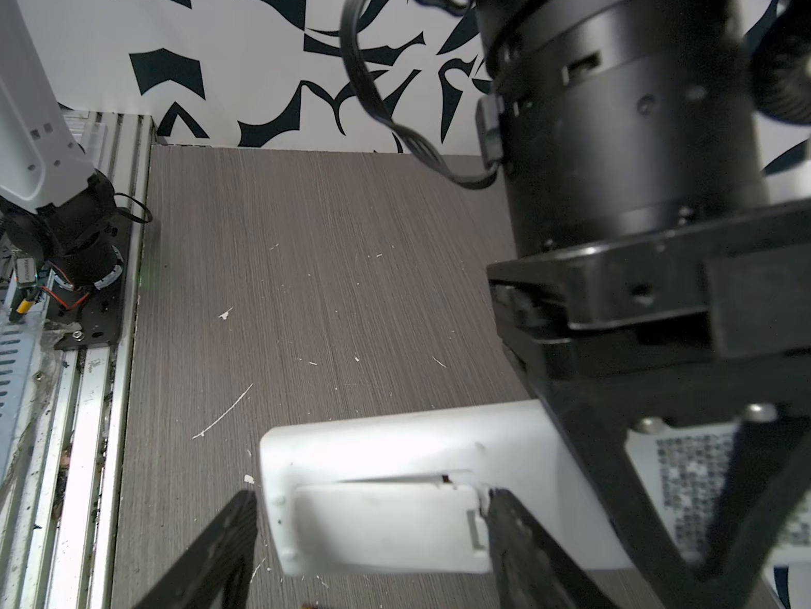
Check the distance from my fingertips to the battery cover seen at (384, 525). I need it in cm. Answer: about 2.0 centimetres
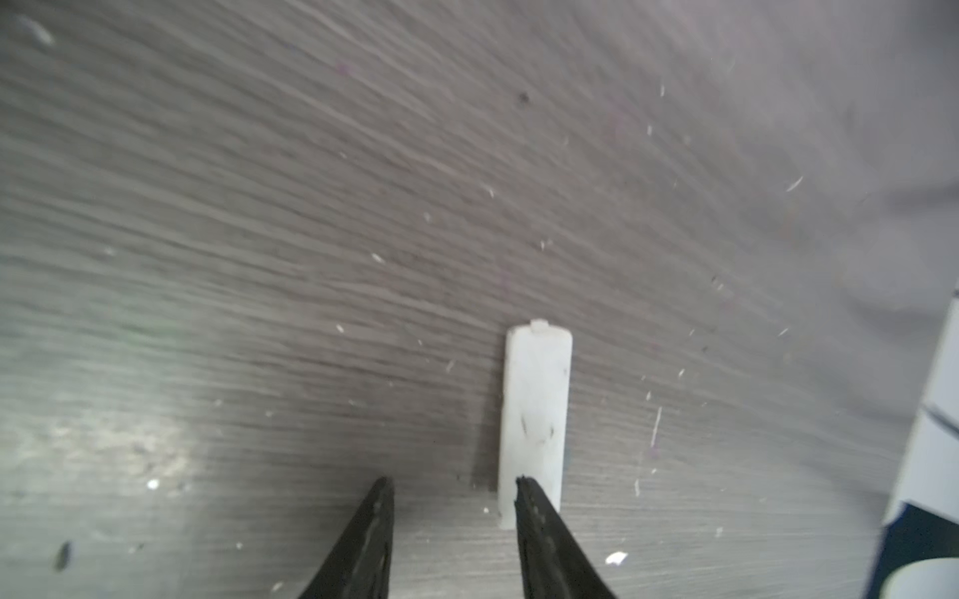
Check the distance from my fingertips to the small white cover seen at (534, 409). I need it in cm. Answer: about 3.7 centimetres
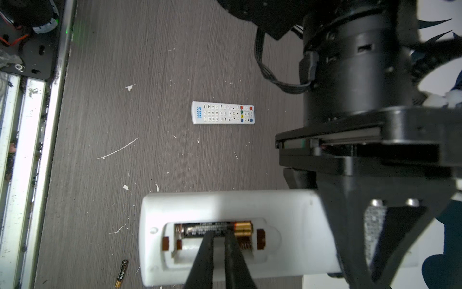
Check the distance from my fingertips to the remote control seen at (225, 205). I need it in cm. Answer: about 1.8 centimetres
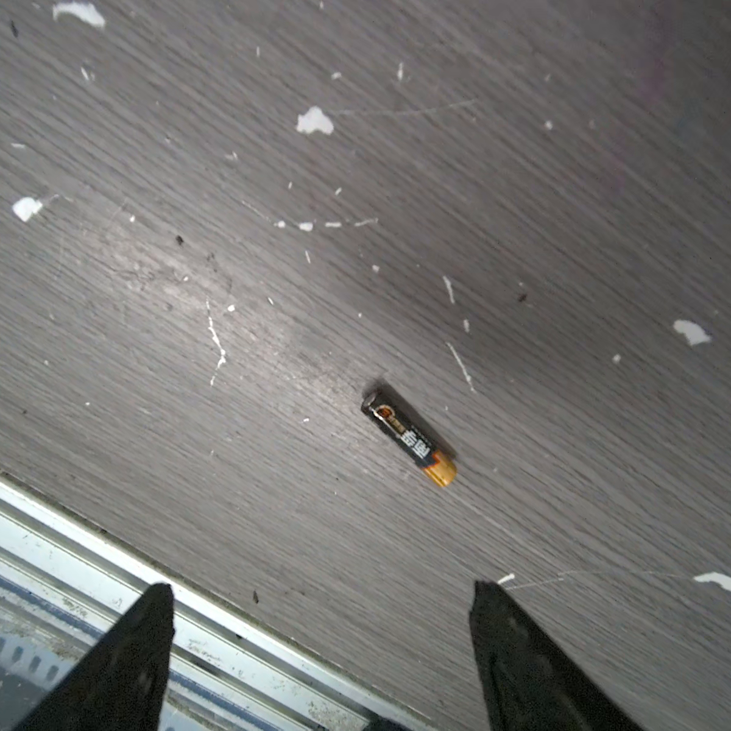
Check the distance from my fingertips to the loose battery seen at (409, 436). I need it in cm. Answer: about 6.9 centimetres
